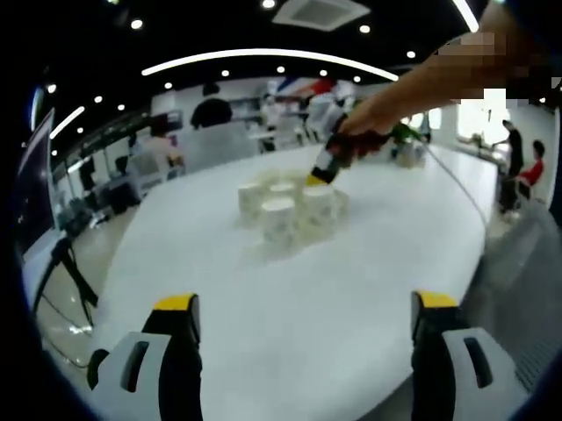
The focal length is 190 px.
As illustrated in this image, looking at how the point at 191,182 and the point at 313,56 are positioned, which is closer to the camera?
the point at 191,182

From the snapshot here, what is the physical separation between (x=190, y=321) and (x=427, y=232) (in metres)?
0.39

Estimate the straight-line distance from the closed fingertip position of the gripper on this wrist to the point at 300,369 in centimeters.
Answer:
10.3

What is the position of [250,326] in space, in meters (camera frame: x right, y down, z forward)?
(-0.058, 0.131, 0.187)

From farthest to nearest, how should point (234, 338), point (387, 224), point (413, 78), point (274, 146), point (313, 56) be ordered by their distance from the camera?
point (313, 56), point (274, 146), point (387, 224), point (413, 78), point (234, 338)

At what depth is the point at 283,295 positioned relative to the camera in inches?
9.02

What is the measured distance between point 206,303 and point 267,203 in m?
0.18

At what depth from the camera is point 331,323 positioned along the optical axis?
0.612ft

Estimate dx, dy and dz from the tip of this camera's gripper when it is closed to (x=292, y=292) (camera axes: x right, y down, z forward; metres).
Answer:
(-0.007, 0.050, 0.107)

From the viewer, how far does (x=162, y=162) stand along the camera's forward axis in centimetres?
157.7

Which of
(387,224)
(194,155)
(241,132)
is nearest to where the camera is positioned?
(387,224)

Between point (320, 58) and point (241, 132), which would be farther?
point (320, 58)

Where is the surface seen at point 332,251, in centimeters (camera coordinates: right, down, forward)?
(5.2, 5.8, 29.9)

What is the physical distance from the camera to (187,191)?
0.67 meters

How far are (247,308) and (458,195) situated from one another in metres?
0.66

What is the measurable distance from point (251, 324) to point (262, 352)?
0.04 m

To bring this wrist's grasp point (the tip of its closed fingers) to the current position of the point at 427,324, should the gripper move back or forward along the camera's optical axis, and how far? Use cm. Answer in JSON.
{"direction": "back", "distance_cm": 6.3}

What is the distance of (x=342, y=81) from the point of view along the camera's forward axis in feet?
16.23

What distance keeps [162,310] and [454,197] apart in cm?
66.9

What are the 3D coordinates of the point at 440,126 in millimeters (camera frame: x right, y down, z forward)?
(3780, -2404, 3557)

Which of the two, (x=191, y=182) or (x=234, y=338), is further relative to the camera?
(x=191, y=182)

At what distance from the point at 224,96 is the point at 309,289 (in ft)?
17.12

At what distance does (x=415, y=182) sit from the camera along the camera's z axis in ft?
1.80

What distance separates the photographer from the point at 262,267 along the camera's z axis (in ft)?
0.91

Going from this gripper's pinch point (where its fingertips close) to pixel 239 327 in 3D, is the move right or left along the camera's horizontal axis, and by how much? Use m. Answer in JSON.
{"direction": "left", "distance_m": 0.070}

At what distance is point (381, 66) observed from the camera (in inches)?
144.89

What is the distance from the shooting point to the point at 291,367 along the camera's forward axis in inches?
5.55
